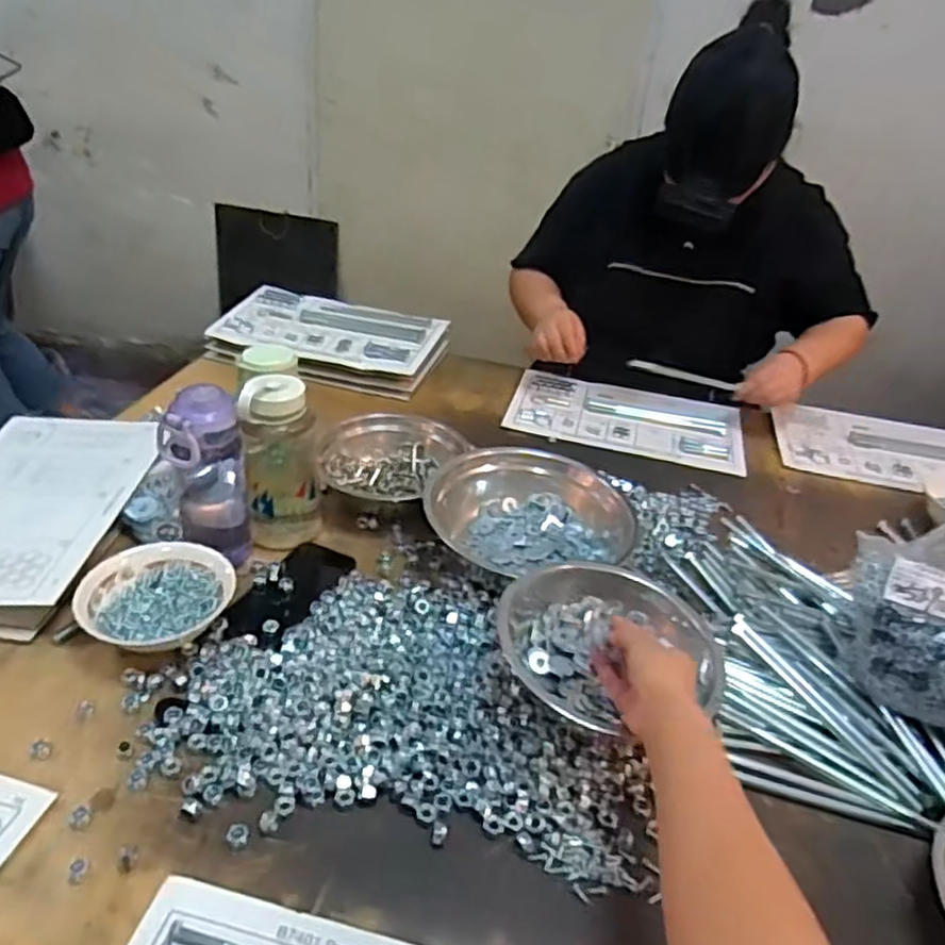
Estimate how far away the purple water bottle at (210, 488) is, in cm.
82.4
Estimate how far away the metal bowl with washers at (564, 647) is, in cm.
70.9
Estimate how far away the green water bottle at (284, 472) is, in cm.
87.1
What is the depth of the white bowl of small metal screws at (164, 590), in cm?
77.3
